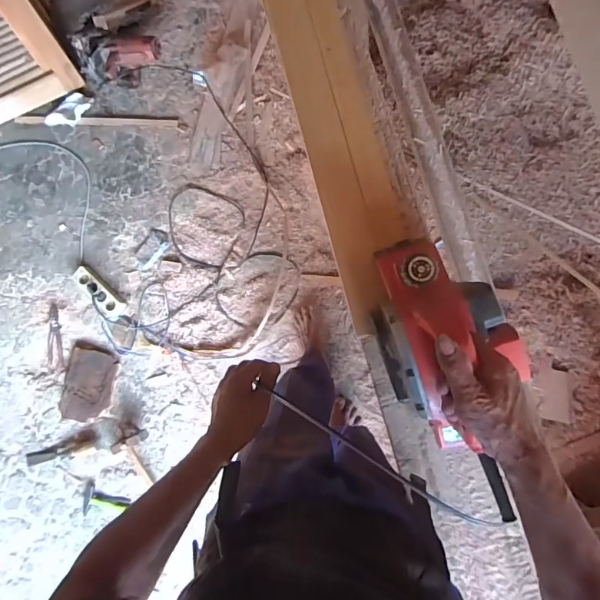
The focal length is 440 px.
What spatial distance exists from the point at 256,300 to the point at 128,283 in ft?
1.410

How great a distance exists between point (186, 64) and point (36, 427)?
1334mm

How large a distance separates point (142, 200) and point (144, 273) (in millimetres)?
250

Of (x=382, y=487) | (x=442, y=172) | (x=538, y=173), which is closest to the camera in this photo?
(x=382, y=487)

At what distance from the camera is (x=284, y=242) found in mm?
1346

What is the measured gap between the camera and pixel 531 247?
1.138 meters

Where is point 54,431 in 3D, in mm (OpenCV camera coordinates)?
(-810, 430, 1402)

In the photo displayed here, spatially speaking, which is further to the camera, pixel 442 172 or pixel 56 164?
pixel 56 164

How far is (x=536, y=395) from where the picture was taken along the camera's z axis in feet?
3.940

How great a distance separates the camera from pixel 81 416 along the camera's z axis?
1368 millimetres

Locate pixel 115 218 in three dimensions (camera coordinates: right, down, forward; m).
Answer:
(-0.624, -0.276, 1.423)

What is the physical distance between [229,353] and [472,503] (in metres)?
0.887

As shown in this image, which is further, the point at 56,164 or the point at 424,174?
the point at 56,164

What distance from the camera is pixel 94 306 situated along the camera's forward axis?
1371 mm

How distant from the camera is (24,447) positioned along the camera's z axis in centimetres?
141.2

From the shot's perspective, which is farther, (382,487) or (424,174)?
(424,174)

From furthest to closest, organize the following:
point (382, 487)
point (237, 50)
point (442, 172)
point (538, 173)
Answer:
point (237, 50) → point (538, 173) → point (442, 172) → point (382, 487)

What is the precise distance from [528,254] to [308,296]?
59.7cm

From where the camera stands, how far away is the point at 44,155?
1.470 meters

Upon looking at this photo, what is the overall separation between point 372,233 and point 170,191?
38.77 inches

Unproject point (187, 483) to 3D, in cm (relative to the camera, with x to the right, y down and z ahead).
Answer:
(-12.8, 20.6, 49.5)

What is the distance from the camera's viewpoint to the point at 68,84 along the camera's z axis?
144.6cm

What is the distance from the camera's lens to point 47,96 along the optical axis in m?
1.439
